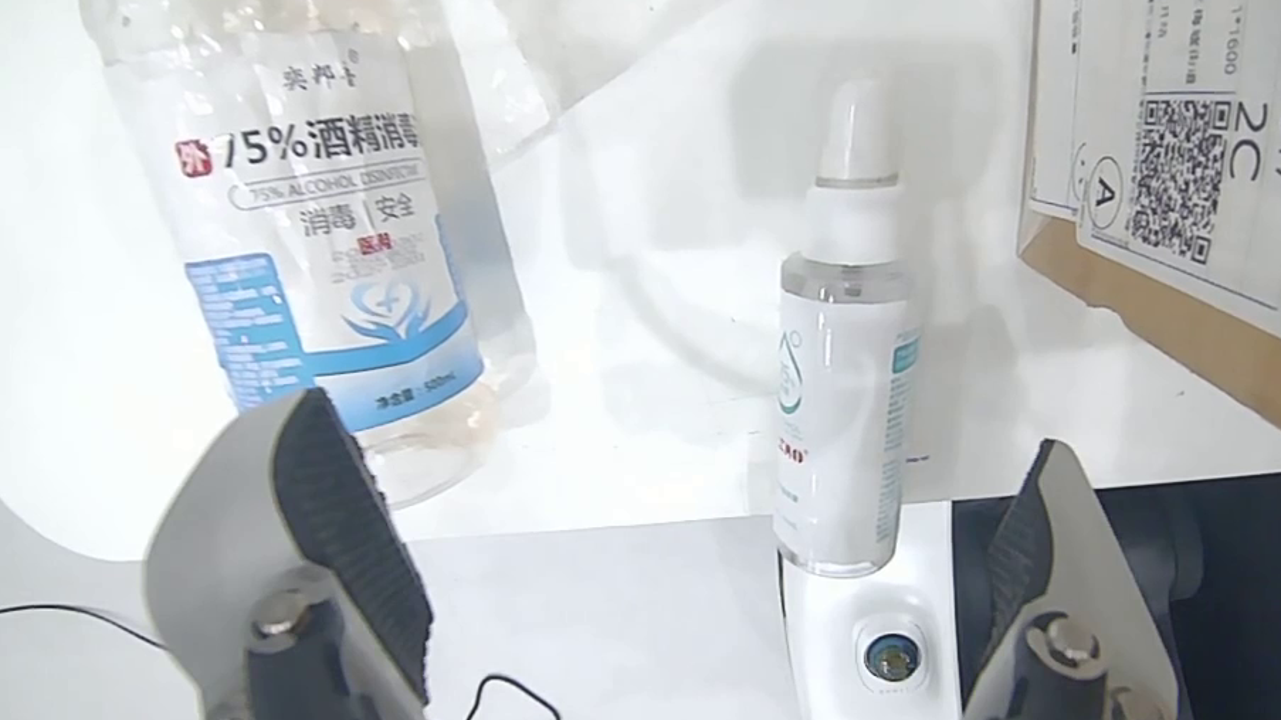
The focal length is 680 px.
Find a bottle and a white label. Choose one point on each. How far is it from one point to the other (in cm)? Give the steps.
Bottle: pixel (239, 24), depth ≈ 13.6 cm
White label: pixel (283, 155), depth ≈ 14.5 cm
Offset across the image ≈ 2.5 cm
Depth offset = 14.5 - 13.6 = 0.9 cm
Distance = sqrt(offset across the image^2 + depth offset^2) = sqrt(2.5^2 + 0.9^2) = 2.7 cm
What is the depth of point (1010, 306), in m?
0.207
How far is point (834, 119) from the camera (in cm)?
16.6
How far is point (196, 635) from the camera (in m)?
0.085
